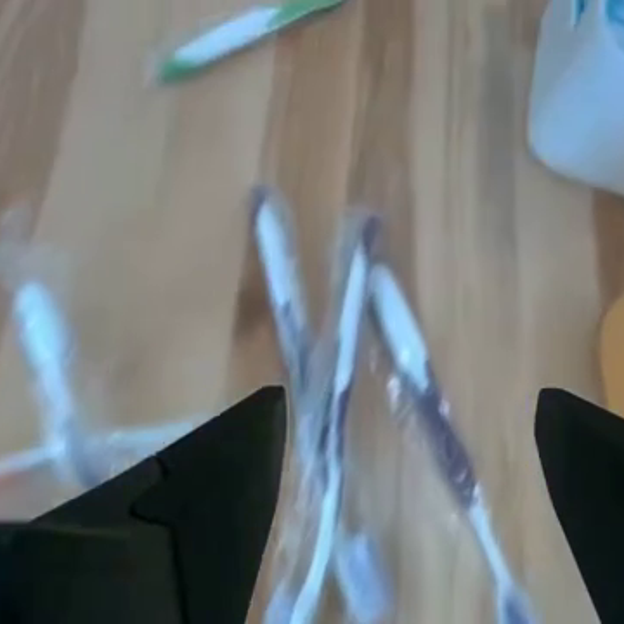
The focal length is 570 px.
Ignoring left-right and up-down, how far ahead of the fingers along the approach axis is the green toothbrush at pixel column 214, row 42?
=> about 212 mm
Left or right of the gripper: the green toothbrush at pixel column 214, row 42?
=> left
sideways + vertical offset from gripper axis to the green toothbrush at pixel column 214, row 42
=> 83 mm left; 84 mm up
